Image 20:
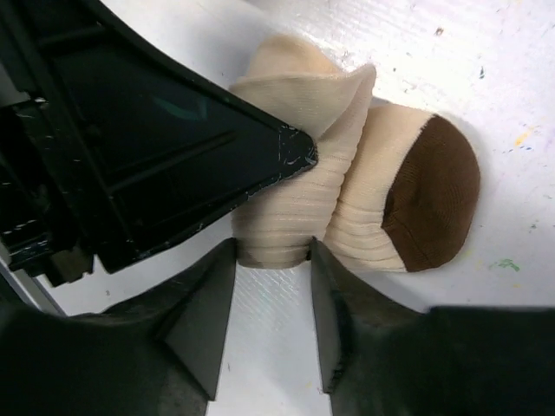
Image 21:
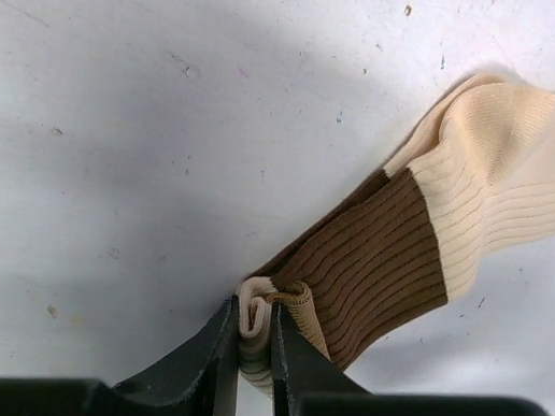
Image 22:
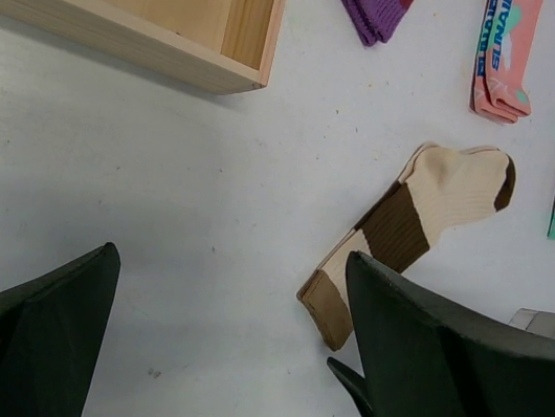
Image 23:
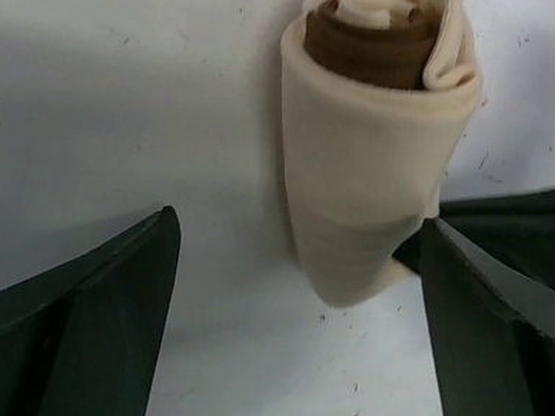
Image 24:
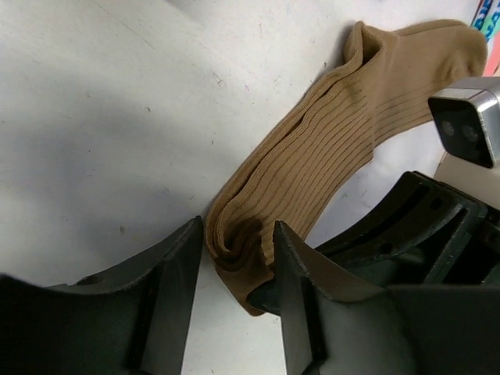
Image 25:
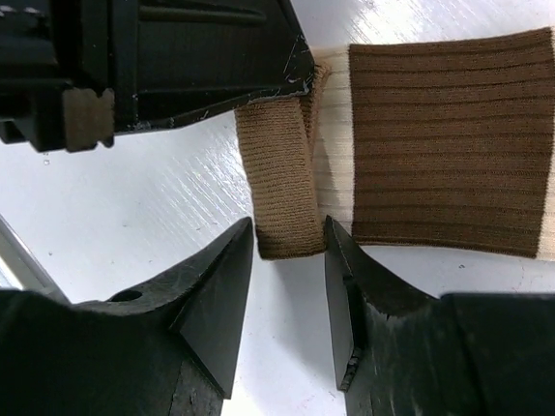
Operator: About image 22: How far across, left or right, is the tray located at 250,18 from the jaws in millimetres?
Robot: Close to 6 mm to the right.
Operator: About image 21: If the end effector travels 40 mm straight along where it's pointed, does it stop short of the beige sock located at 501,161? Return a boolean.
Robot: true
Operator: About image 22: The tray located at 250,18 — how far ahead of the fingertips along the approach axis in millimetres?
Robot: The tray located at 250,18: 144 mm.
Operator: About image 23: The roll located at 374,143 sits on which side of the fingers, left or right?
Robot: Confirmed: right.
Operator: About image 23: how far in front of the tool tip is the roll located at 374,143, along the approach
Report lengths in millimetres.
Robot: 10 mm ahead.
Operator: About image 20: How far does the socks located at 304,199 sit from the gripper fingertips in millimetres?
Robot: Looks like 27 mm.
